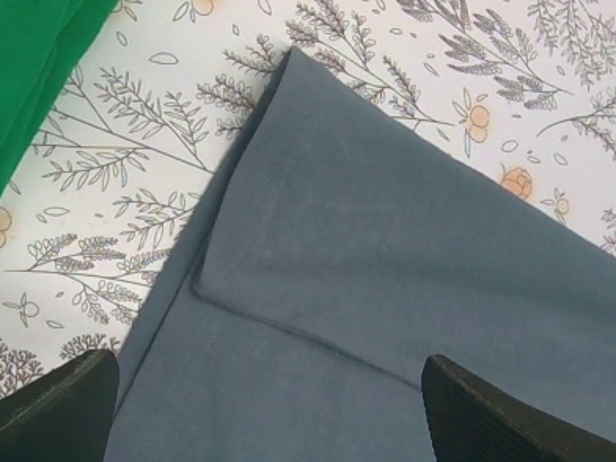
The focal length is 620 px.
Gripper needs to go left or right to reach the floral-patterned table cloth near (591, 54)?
Right.
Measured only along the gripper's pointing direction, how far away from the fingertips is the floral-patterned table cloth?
21.2 centimeters.
